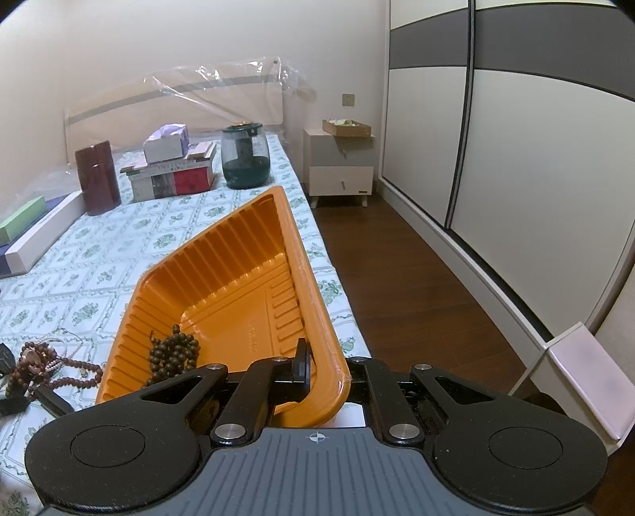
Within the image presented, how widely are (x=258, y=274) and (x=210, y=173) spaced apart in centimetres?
51.2

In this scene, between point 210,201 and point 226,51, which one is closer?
point 210,201

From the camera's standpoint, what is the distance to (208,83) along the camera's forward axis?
1.451 meters

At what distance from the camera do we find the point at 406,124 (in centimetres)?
153.5

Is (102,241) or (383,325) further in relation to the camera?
(383,325)

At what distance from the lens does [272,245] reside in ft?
1.033

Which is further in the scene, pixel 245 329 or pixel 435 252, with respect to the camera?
pixel 435 252

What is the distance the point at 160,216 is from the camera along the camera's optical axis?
0.577 m

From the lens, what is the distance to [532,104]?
26.31 inches

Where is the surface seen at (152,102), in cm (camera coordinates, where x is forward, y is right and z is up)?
(142.3, -102.3, 107.8)

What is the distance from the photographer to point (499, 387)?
0.775 m

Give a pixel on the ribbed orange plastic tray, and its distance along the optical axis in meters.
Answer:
(246, 278), 0.322 meters

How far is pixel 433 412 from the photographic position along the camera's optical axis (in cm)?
6.7

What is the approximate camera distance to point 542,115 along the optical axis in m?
0.643

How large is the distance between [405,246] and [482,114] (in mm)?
764

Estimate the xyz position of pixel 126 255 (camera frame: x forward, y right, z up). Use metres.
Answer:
(0.445, -0.333, 0.034)

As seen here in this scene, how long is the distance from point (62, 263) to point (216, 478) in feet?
2.038

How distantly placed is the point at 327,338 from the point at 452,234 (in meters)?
1.387
